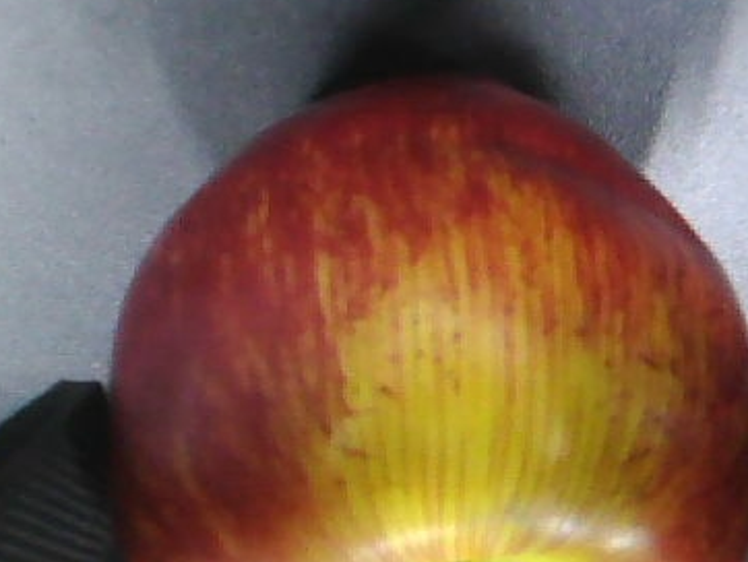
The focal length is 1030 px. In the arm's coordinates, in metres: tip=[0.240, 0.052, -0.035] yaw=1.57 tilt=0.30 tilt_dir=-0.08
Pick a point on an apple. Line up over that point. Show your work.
Apple: pixel (441, 387)
Going straight down, the gripper lands at: (435, 469)
Error right in the image ≈ 0.000 m
Error up in the image ≈ 0.028 m
Image right, in the arm's axes = (cos(yaw), sin(yaw)) = (cos(1.57), sin(1.57)) = (0.001, 1.000)
Image up, in the arm's axes = (-sin(yaw), cos(yaw)) = (-1.000, 0.001)
Move = error right · image right + error up · image up = 0.000 · (0.001, 1.000) + 0.028 · (-1.000, 0.001) = (-0.028, 0.000) m
Goal = tip + move = (0.240, 0.052) + (-0.028, 0.000) = (0.212, 0.052) m
Length of the move = √((-0.028)² + 0.000²) = 0.028 m
Lined up before the move (within 0.02 m)? 0.028 ≥ 0.02, so no
